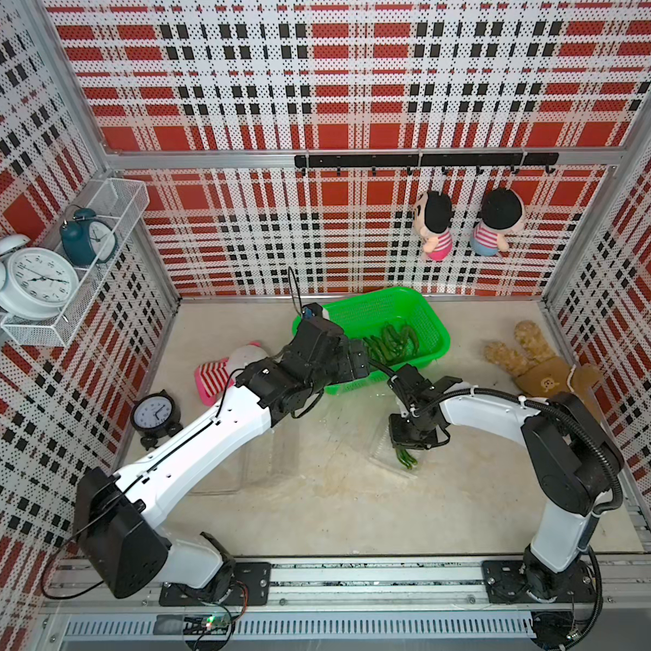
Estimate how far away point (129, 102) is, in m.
0.835
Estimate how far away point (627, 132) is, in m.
0.889
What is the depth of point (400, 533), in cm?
82.4
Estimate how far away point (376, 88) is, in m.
0.817
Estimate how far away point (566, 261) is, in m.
1.143
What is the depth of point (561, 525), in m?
0.568
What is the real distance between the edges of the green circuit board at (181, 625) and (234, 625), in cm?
11.7
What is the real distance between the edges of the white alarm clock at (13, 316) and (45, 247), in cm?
12.6
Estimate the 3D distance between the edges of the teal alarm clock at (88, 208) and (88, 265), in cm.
11.3
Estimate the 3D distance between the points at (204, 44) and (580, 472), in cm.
95.5
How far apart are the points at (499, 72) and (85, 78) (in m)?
0.832
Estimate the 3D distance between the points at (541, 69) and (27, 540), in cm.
131.3
